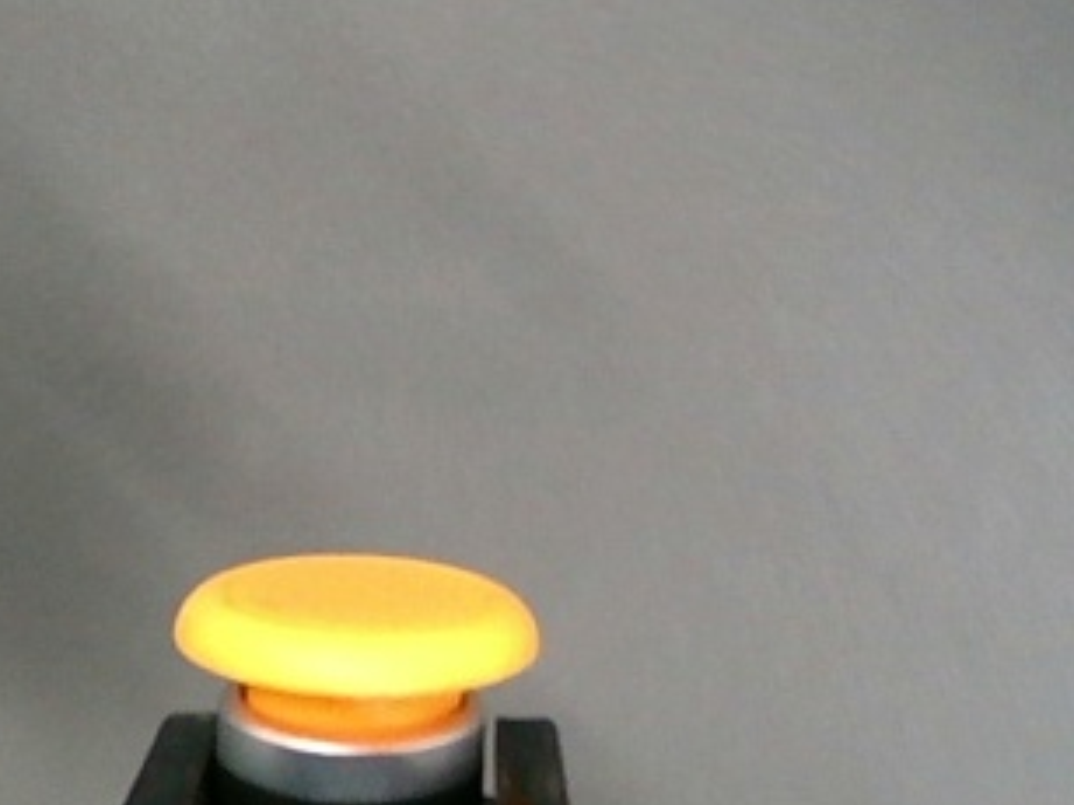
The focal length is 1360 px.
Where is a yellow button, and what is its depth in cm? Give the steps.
Position in the image: (334, 628)
Edge pixels: (176, 626), (537, 626)
Size in pixels = 537 - 176 = 361 px
Real size: about 3.9 cm
Depth = focal length * real size / size in pixels = 1360 * 3.9 / 361 = 14.7 cm
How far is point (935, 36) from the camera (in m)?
0.25
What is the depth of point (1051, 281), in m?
0.25
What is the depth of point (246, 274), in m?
0.26
